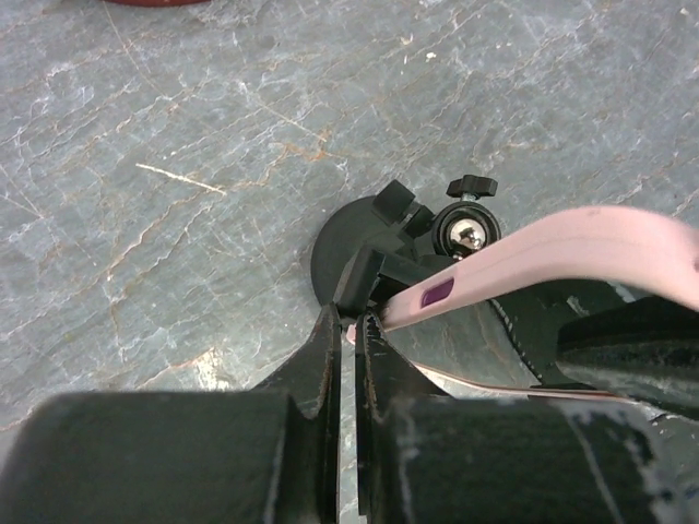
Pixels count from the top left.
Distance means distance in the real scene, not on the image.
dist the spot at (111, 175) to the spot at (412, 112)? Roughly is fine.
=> 24 cm
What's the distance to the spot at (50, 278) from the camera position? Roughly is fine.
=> 30 cm
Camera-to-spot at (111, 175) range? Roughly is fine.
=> 32 cm
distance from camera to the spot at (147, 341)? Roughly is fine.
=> 30 cm
